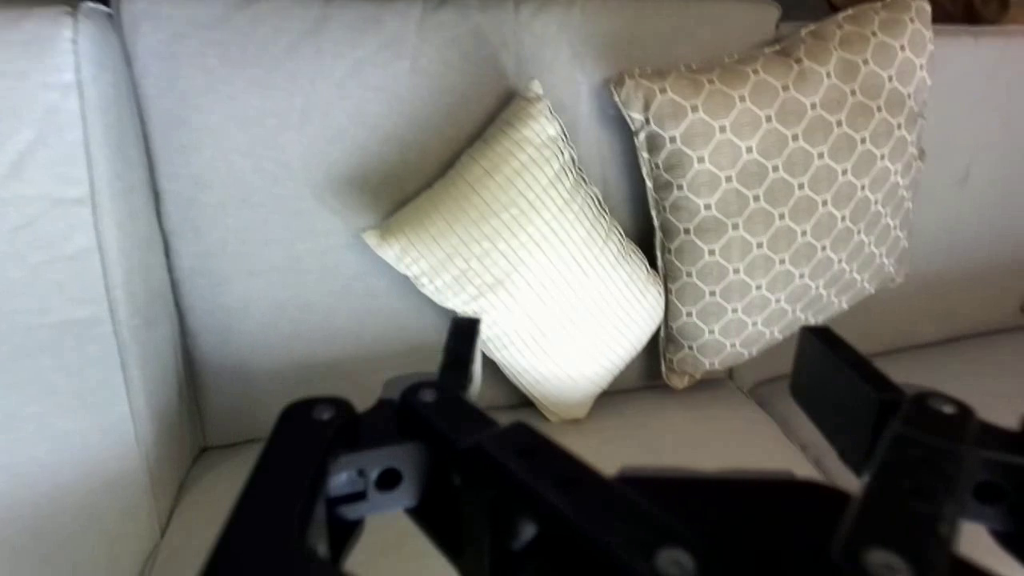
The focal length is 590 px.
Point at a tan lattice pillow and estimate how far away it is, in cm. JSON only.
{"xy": [785, 183], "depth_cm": 77.2}
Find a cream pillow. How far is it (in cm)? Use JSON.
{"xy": [544, 265], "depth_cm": 73.7}
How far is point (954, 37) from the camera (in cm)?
97.1
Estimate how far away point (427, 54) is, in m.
0.737
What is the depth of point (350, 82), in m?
0.716
